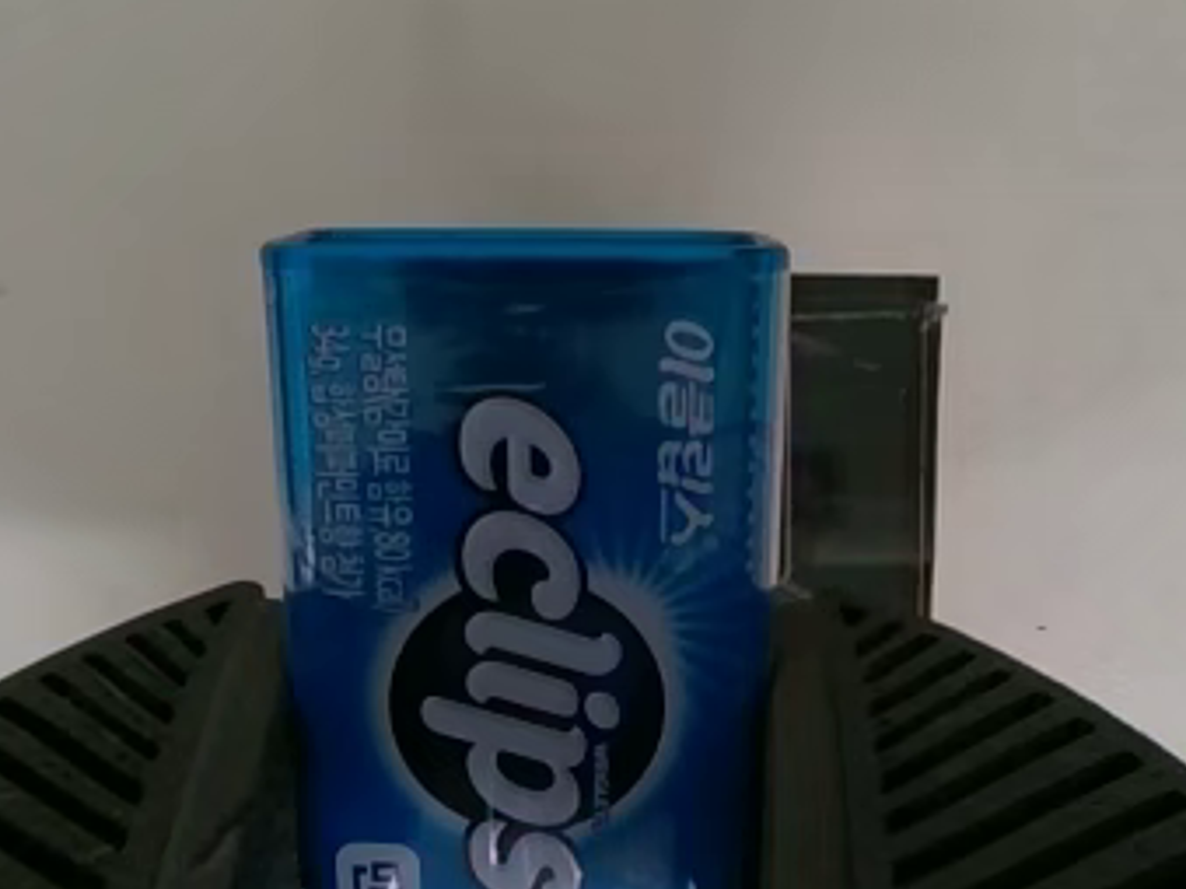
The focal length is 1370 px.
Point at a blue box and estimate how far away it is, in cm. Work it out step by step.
Position in the image: (533, 421)
Endpoints: (292, 689), (760, 689)
Size in pixels = 760 − 292 = 468 px
True size ≈ 3.8 cm
Distance from the camera = focal length × true size ÷ size in pixels = 1370 × 3.8 ÷ 468 = 11.1 cm
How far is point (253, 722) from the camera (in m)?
0.10
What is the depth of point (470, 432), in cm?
10.4
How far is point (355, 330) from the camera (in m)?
0.10
